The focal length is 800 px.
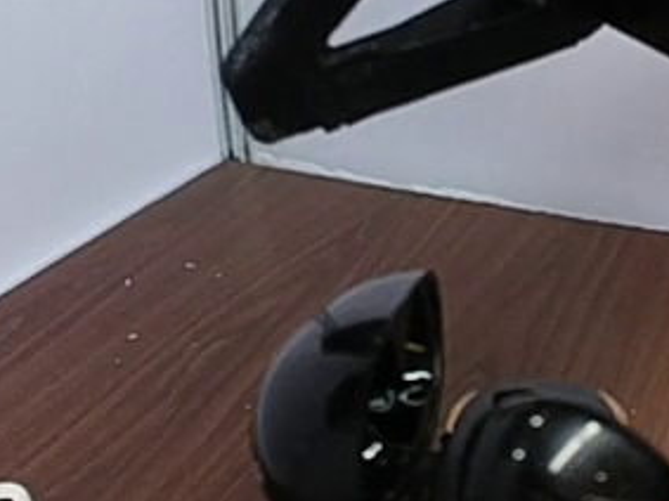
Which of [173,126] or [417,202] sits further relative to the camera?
[173,126]

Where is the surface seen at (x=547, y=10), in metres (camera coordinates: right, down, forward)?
(0.039, -0.045, 0.140)

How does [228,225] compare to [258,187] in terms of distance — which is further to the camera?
[258,187]

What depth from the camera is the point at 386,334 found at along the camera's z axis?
91mm

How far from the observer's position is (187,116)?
910 millimetres

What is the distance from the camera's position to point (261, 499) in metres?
0.453

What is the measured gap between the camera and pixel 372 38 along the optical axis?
12.7 cm

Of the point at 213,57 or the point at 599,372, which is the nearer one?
the point at 599,372

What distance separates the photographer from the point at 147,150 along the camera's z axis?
0.862 m

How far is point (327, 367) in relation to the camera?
0.085 m

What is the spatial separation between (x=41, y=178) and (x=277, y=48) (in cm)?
69.4

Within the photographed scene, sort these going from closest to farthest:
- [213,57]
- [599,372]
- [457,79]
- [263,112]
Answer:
[263,112] < [457,79] < [599,372] < [213,57]

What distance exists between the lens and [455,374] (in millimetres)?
539

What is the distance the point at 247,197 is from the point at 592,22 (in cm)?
70.2

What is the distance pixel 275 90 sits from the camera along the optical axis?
0.113 metres

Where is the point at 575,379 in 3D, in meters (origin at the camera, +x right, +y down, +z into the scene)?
(0.160, 0.089, 0.517)

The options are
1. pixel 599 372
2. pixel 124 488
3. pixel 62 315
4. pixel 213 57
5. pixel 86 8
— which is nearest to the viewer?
pixel 124 488

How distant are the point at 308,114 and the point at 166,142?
794 millimetres

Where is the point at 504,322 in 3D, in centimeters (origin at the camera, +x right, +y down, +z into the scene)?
(12.7, 5.5, 58.9)

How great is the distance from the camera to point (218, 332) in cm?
61.5

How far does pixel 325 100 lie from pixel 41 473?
44.1cm

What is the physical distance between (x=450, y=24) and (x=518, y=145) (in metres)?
0.671

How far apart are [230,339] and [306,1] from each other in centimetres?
51.4
